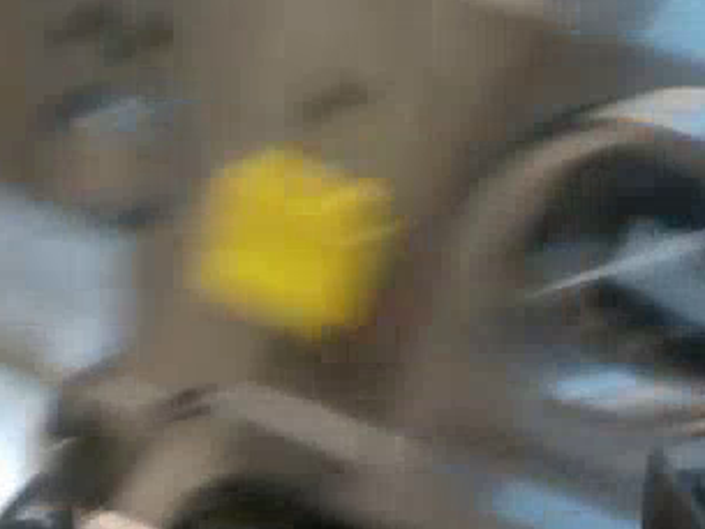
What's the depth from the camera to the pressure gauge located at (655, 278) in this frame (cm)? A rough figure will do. 17 cm from the camera.
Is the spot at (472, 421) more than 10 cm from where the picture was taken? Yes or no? yes
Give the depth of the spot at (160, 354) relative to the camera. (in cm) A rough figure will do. 21 cm from the camera.
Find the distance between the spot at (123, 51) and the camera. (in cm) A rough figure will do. 18 cm or so.
